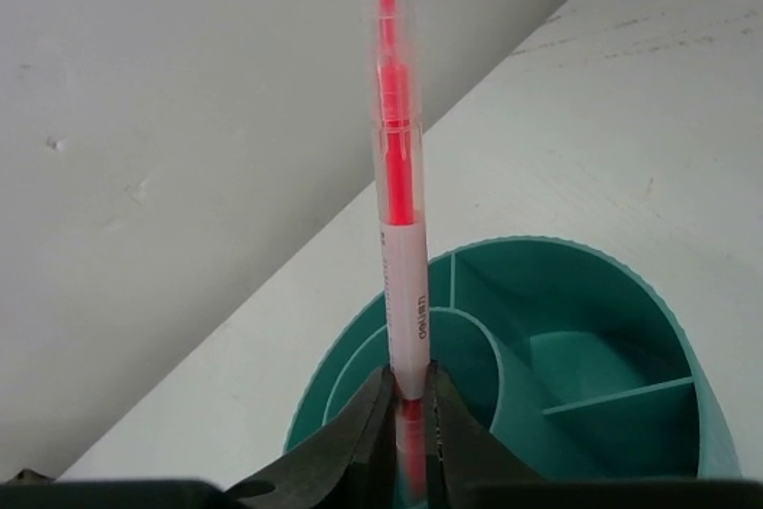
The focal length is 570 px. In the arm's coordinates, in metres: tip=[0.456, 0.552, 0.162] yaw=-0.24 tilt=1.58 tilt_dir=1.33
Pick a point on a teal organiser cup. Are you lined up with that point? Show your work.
Teal organiser cup: at (564, 353)
Where the gripper would land if lowered straight down: (413, 379)
Offset right in the image ~ 0.016 m
Offset up in the image ~ 0.061 m
Image right, in the arm's axes = (cos(yaw), sin(yaw)) = (cos(-0.24), sin(-0.24)) = (0.971, -0.238)
Image up, in the arm's axes = (-sin(yaw), cos(yaw)) = (0.238, 0.971)
Move = offset right * image right + offset up * image up = 0.016 * (0.971, -0.238) + 0.061 * (0.238, 0.971) = (0.030, 0.055) m
New position = tip + move = (0.456, 0.552) + (0.030, 0.055) = (0.486, 0.607) m
Length of the move = sqrt(0.030**2 + 0.055**2) = 0.063 m
Lined up (within 0.02 m)? 0.063 >= 0.02, so no
